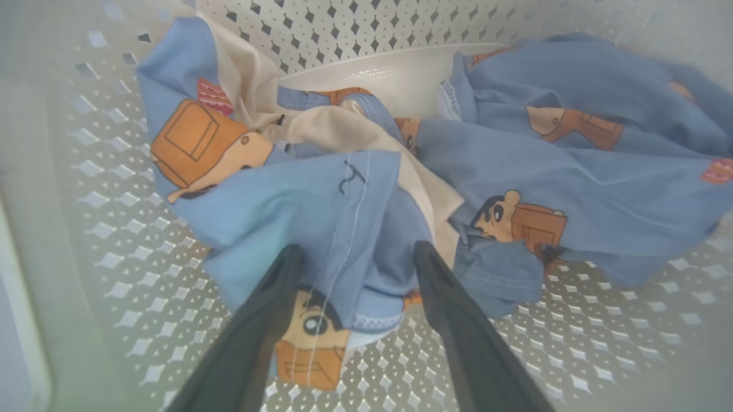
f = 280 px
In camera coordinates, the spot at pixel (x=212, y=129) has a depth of 0.110 metres.
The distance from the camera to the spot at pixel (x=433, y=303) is 0.083 metres.
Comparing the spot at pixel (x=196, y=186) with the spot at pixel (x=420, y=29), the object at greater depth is the spot at pixel (x=420, y=29).
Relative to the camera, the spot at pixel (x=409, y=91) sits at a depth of 0.188 metres.
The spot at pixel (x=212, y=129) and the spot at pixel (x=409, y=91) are 0.129 metres apart.
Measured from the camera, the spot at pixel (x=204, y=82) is 0.121 metres away.
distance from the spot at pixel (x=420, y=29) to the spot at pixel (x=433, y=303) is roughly 0.170 metres
